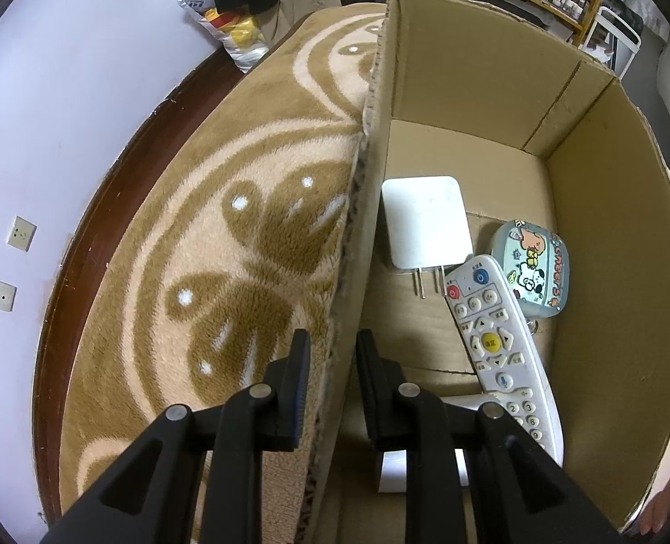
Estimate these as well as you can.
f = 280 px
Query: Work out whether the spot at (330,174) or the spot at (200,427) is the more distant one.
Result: spot at (330,174)
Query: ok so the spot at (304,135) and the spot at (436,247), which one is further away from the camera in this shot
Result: spot at (304,135)
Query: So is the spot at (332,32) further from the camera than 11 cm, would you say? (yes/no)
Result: yes
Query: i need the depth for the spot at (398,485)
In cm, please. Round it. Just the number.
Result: 11
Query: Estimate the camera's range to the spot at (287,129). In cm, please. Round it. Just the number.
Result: 20
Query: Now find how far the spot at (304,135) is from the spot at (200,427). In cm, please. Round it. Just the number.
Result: 21
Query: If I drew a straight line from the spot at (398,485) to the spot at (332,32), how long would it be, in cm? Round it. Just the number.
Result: 44
